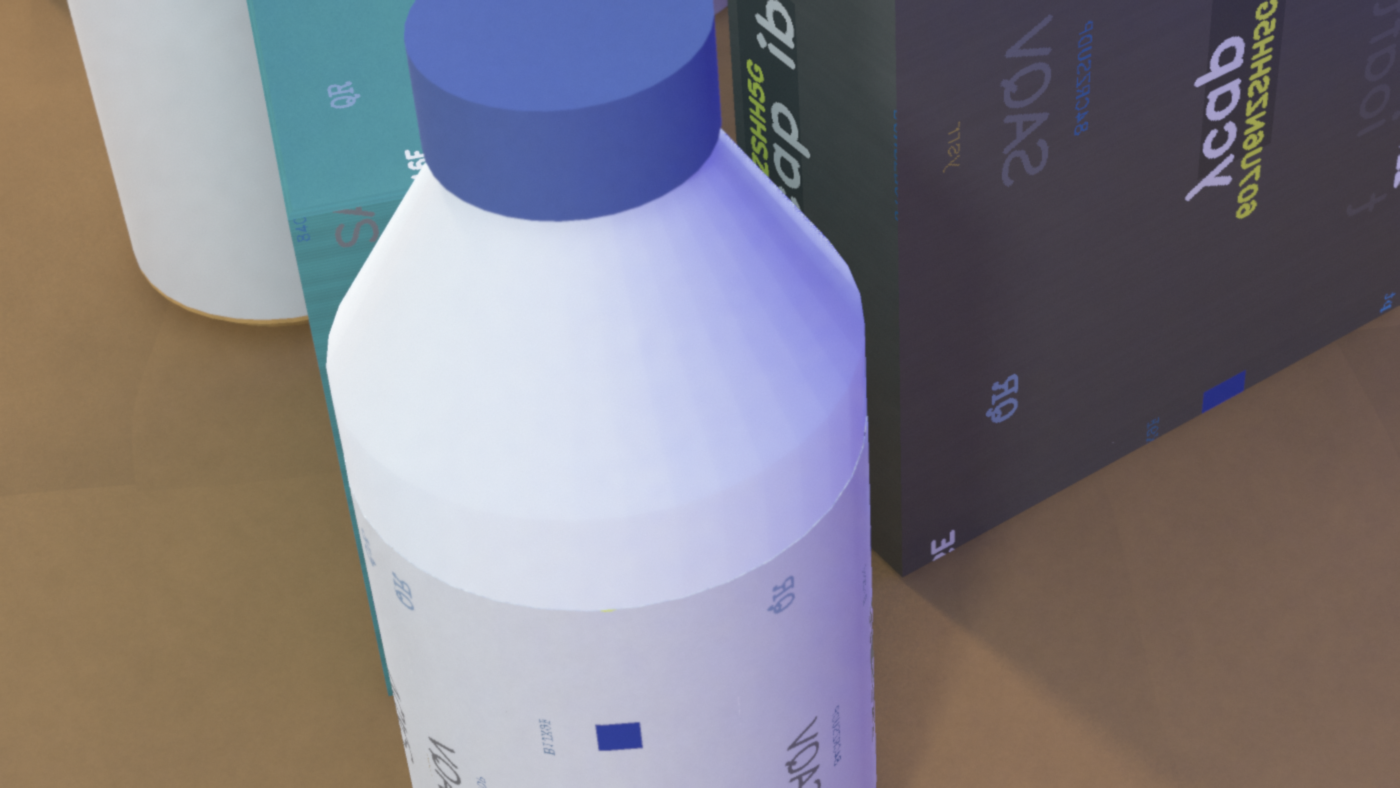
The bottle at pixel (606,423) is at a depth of 25.6 cm.
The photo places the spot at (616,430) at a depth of 25.6 cm.
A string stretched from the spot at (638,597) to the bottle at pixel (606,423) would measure 2.0 cm.
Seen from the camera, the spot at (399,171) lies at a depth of 31.0 cm.
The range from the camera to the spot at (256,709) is 36.3 cm.
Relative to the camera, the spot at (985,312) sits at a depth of 35.0 cm.
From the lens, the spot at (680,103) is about 24.8 cm away.
